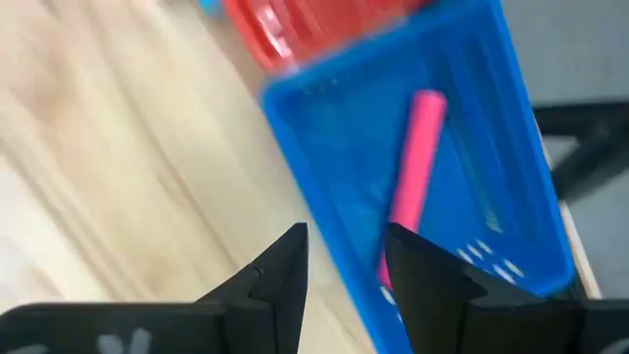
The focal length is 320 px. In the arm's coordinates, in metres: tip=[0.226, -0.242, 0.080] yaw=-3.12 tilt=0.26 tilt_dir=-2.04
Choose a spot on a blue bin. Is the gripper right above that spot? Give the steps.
Blue bin: pixel (324, 128)
Spot straight below the gripper: (329, 210)
Error right in the picture ≈ 0.006 m
Error up in the picture ≈ 0.038 m
Picture right, in the arm's axes = (cos(yaw), sin(yaw)) = (cos(-3.12), sin(-3.12)) = (-1.000, -0.022)
Picture up, in the arm's axes = (-sin(yaw), cos(yaw)) = (0.022, -1.000)
Move = error right × picture right + error up × picture up = 0.006 × (-1.000, -0.022) + 0.038 × (0.022, -1.000) = (-0.005, -0.038) m
New position = tip + move = (0.226, -0.242) + (-0.005, -0.038) = (0.221, -0.280) m
Length of the move = √((-0.005)² + (-0.038)²) = 0.038 m
Lined up (within 0.02 m)? 0.038 ≥ 0.02, so no
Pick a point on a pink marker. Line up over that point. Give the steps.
Pink marker: pixel (413, 177)
Spot straight below the gripper: (329, 210)
Error right in the picture ≈ 0.057 m
Error up in the picture ≈ 0.009 m
Picture right, in the arm's axes = (cos(yaw), sin(yaw)) = (cos(-3.12), sin(-3.12)) = (-1.000, -0.022)
Picture up, in the arm's axes = (-sin(yaw), cos(yaw)) = (0.022, -1.000)
Move = error right × picture right + error up × picture up = 0.057 × (-1.000, -0.022) + 0.009 × (0.022, -1.000) = (-0.057, -0.010) m
New position = tip + move = (0.226, -0.242) + (-0.057, -0.010) = (0.169, -0.252) m
Length of the move = √((-0.057)² + (-0.010)²) = 0.058 m
Lined up already (within 0.02 m)? 0.058 ≥ 0.02, so no
